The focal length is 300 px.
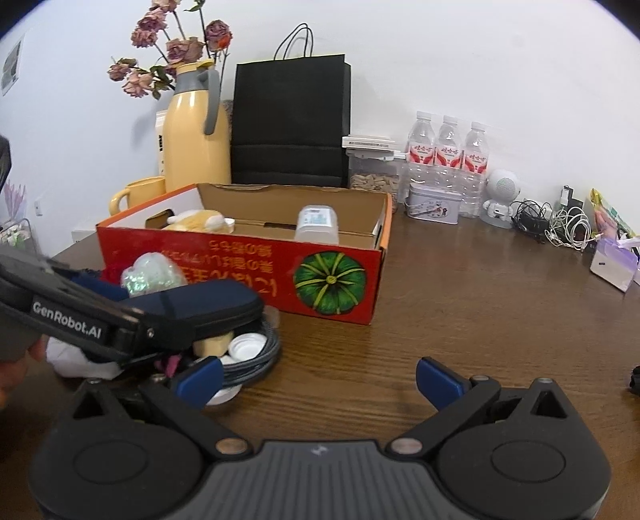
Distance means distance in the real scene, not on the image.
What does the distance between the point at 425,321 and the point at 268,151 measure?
1.652 ft

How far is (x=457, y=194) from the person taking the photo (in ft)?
1.729

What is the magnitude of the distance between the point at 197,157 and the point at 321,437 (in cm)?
51.5

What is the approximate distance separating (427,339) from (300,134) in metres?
0.497

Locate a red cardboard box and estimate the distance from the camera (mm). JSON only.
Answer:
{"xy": [240, 260], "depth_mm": 249}

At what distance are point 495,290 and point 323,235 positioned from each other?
22.5 centimetres

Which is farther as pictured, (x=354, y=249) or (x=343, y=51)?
(x=343, y=51)

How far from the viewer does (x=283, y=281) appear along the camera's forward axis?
25.1 centimetres

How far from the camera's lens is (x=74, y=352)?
0.144 m

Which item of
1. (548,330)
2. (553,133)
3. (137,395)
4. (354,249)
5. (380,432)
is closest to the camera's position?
(137,395)

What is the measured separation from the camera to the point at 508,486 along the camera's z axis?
0.123 feet

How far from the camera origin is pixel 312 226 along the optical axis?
273mm

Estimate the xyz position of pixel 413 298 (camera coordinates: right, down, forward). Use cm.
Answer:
(9.5, 1.0, 29.7)

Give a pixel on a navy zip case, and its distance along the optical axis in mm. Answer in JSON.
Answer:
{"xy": [208, 304], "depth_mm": 196}

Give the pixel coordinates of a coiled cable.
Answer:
(260,359)

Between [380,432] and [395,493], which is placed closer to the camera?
[395,493]

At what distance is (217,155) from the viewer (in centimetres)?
50.4

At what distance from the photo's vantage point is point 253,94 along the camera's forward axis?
1.760 feet

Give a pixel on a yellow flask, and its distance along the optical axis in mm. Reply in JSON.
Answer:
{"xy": [196, 132], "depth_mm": 457}

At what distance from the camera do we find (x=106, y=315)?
12.2 centimetres

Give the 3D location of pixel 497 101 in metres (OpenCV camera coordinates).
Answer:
(0.413, -0.439, 0.502)
